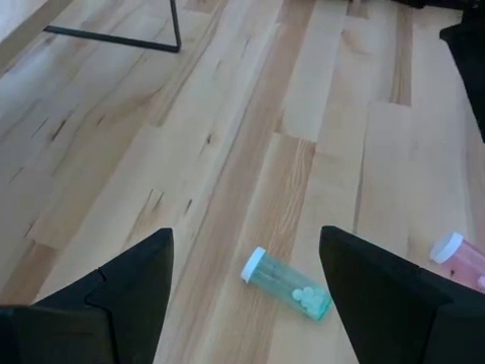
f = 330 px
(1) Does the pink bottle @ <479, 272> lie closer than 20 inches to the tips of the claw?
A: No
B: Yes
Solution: B
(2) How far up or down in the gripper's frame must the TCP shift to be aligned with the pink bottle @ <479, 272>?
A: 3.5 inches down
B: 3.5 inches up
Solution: A
